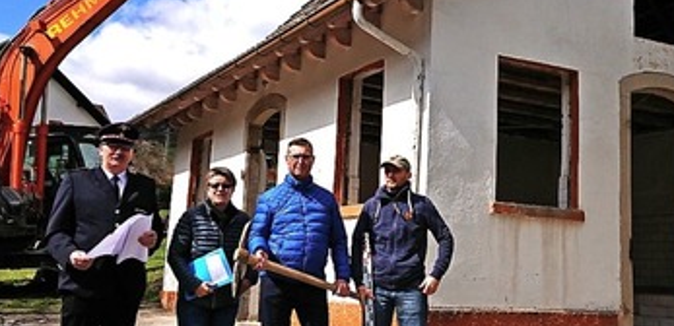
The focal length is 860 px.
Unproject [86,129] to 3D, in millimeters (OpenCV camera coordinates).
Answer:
(-4462, -623, 16114)

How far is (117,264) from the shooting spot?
4.78 m

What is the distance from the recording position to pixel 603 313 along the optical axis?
27.0 ft

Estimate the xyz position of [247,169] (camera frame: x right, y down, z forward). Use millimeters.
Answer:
(-1163, 86, 11604)

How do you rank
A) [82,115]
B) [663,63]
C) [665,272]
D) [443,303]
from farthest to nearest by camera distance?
[82,115], [665,272], [663,63], [443,303]

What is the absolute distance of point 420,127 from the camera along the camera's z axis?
766cm

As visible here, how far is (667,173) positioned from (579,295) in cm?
555

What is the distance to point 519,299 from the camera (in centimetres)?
780

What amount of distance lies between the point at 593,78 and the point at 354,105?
255cm

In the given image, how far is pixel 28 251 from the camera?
15.1m

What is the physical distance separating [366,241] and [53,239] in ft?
6.41

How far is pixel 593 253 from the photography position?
27.1 feet

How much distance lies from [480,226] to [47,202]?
9.60 metres

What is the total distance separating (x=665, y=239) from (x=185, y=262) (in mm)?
9494

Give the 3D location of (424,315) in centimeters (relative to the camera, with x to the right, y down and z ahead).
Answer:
(57, 99, 555)

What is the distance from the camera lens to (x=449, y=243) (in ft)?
18.1

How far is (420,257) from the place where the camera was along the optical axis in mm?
5595

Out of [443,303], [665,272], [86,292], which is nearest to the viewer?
[86,292]

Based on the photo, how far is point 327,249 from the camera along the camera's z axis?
17.6 feet

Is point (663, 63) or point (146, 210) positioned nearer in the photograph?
point (146, 210)

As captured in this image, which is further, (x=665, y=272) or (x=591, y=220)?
(x=665, y=272)

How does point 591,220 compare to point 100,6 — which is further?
point 100,6

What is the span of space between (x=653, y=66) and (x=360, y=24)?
3579 mm
